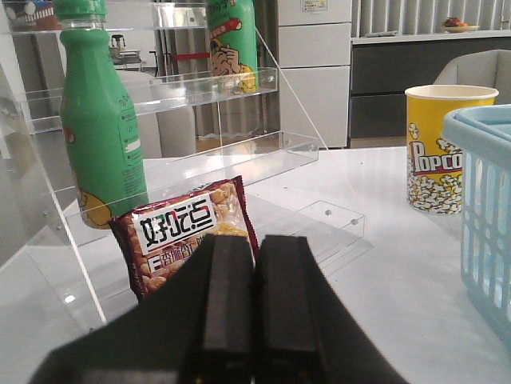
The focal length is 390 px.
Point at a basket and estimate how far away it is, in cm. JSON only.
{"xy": [480, 130], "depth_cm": 32.2}
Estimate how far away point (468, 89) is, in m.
0.590
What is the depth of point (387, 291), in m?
0.427
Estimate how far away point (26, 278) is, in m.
0.487
